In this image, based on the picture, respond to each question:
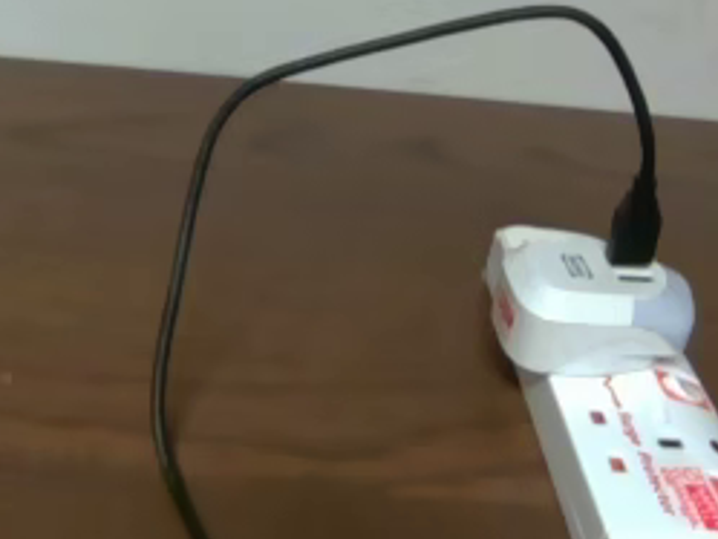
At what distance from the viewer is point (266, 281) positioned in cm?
42.3

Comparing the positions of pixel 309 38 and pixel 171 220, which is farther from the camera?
pixel 309 38

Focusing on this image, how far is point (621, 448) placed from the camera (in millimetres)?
328

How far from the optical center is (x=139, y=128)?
53.3 centimetres

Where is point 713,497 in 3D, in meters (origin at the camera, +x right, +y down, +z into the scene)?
(0.113, 0.073, 0.314)

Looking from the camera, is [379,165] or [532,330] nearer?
[532,330]

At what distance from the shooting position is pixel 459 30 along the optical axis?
0.600m

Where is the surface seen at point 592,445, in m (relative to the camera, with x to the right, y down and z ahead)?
(0.078, 0.059, 0.329)

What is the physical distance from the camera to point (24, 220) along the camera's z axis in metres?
0.437

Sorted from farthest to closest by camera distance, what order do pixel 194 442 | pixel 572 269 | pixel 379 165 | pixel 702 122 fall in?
pixel 702 122
pixel 379 165
pixel 572 269
pixel 194 442

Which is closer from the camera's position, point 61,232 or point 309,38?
point 61,232

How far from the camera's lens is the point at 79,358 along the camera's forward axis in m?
0.363

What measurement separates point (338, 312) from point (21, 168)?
0.195 meters

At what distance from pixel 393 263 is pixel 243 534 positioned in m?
0.178

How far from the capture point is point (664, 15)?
2.021 feet

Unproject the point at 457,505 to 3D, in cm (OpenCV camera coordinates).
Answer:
(3.2, 8.0, 32.8)

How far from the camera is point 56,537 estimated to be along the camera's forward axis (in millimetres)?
292

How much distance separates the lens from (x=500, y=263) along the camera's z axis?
378 mm

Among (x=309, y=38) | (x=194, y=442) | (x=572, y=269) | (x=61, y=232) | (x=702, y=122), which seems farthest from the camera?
(x=702, y=122)

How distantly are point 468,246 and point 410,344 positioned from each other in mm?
91

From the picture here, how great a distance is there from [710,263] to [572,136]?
135 mm

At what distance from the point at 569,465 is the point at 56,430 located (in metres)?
0.180

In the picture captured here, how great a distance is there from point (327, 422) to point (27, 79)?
1.128 ft
